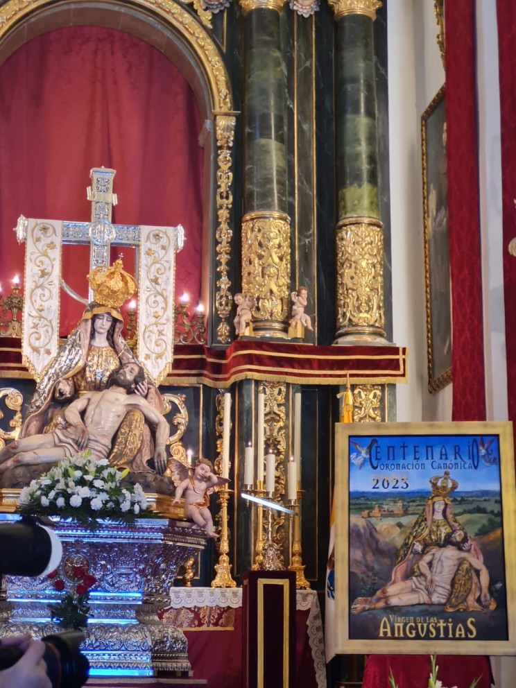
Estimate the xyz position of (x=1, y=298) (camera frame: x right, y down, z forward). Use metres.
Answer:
(-2.17, -0.38, 9.63)

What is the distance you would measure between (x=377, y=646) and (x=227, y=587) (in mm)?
3106

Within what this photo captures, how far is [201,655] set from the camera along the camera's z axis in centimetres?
831

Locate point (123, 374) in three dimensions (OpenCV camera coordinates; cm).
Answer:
(-97, 22, 821)

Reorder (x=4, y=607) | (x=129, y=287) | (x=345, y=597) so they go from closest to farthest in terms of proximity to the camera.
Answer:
1. (x=345, y=597)
2. (x=4, y=607)
3. (x=129, y=287)

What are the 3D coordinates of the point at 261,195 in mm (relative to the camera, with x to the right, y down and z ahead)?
(27, -1300, 9953)

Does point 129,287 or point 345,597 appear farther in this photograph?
point 129,287

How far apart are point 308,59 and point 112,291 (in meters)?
3.56

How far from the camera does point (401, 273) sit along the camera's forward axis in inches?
407

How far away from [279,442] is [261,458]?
0.43 m

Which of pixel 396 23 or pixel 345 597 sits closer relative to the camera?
pixel 345 597

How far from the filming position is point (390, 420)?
9.49 m

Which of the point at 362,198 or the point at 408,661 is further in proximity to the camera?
the point at 362,198

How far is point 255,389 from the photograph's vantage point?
30.8 ft

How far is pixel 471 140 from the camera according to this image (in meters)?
8.02

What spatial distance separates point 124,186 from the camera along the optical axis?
1072 centimetres

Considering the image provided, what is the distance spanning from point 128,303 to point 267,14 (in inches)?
115

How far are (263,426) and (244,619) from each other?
2040 mm

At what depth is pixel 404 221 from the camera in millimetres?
10461

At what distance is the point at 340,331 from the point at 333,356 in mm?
374

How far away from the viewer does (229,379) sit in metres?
9.57

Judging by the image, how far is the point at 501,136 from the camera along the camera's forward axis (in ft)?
24.8

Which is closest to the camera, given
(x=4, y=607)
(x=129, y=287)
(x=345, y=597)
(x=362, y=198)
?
(x=345, y=597)
